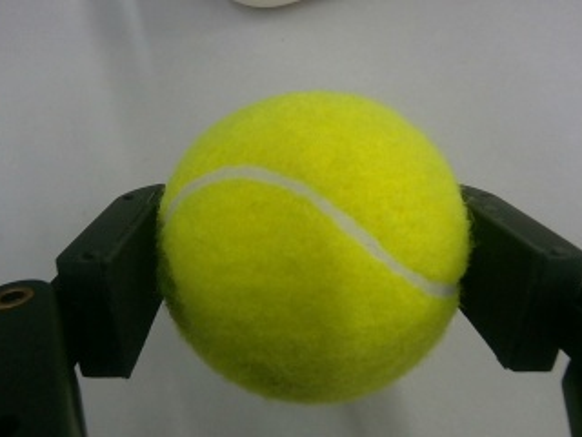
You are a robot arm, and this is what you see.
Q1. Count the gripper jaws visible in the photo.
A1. Two jaws

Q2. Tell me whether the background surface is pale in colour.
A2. Yes, it is

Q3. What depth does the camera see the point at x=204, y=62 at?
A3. 177 millimeters.

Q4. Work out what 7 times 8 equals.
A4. 56

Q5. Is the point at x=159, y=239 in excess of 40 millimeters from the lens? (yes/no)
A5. Yes.

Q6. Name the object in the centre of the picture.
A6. It is a yellow tennis ball with a white seam.

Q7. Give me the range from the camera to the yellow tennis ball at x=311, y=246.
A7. 72 millimeters.

